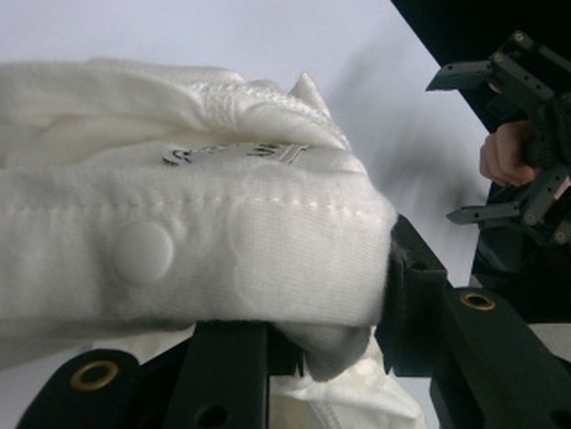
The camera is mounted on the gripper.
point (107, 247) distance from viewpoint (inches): 3
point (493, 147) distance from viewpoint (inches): 13
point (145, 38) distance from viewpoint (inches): 9
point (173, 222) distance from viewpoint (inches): 3
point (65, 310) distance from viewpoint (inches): 3
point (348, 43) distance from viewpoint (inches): 14
